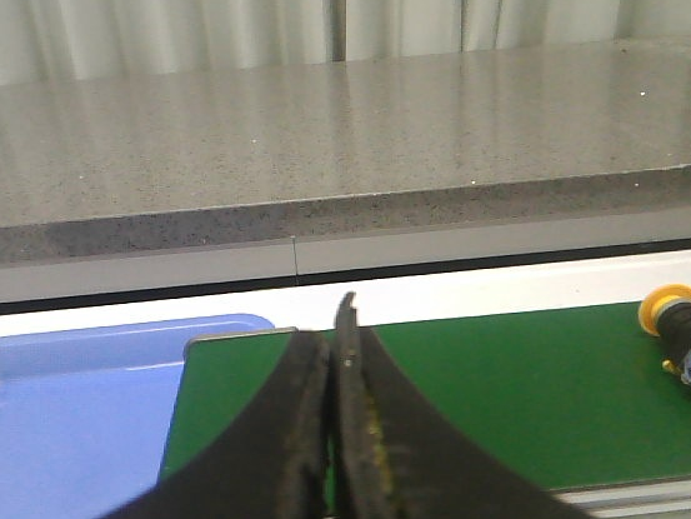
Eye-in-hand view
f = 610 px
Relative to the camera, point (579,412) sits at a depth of fourteen inches.
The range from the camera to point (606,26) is forty-four inches.
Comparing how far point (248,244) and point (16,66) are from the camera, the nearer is point (248,244).
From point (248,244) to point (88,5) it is twenty-seven inches.
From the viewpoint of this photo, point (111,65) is forty-three inches away.
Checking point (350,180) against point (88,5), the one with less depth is point (350,180).
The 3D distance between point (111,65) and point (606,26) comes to thirty-six inches.
